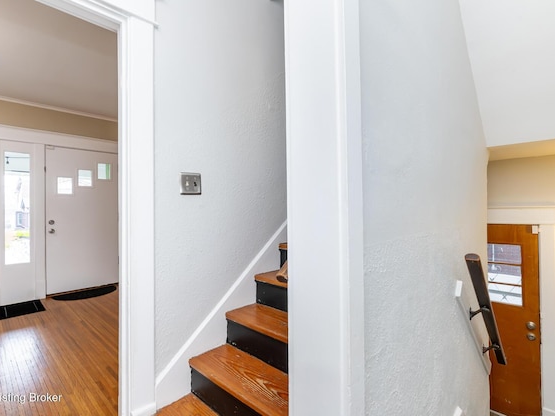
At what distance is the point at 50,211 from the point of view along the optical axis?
366 cm

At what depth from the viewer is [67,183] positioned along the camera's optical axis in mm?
3807

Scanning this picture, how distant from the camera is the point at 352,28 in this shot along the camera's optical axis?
2.29 feet

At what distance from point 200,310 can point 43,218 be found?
329 centimetres

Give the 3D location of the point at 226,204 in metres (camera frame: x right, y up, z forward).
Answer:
(-0.28, 0.02, 1.62)

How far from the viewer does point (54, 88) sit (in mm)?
3124

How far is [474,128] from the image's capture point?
181 centimetres

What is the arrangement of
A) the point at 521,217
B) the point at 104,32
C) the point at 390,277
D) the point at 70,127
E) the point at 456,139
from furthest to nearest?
the point at 70,127, the point at 521,217, the point at 104,32, the point at 456,139, the point at 390,277

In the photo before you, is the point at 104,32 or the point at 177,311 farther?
the point at 104,32

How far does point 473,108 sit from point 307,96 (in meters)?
1.56

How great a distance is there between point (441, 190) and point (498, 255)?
247 centimetres

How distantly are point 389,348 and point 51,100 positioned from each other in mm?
4322

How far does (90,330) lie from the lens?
2.60 m

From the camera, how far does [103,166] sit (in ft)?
13.5

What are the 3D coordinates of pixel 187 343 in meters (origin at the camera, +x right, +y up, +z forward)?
(-0.44, -0.66, 1.43)

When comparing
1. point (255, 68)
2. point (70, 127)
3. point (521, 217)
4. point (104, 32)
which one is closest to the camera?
point (255, 68)

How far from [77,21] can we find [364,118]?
2.33 metres

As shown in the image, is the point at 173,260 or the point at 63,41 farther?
the point at 63,41

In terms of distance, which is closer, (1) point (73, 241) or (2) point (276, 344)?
(2) point (276, 344)

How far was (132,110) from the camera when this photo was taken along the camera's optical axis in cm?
124

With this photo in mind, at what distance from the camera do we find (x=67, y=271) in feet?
12.5

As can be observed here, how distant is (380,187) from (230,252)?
3.42ft

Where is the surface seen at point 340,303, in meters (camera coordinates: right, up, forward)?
(0.14, -0.22, 0.67)
